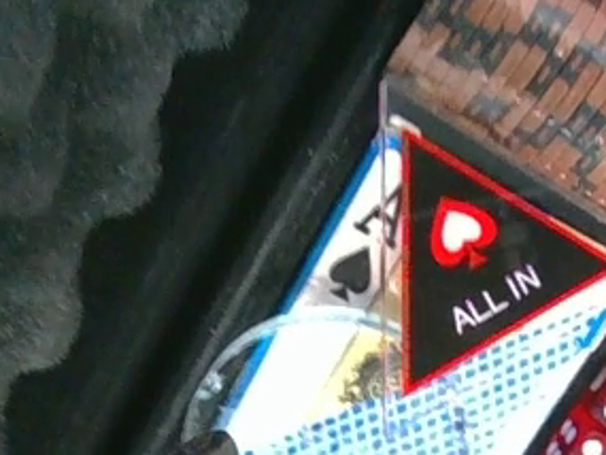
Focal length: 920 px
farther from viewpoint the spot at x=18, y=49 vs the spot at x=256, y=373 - the spot at x=256, y=373
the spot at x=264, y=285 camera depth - 0.197 m
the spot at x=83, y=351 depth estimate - 0.192 m
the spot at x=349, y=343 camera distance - 0.197 m
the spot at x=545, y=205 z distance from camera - 0.190 m
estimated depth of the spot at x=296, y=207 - 0.186 m
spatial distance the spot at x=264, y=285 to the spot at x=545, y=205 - 0.062 m
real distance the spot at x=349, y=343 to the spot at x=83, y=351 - 0.053 m
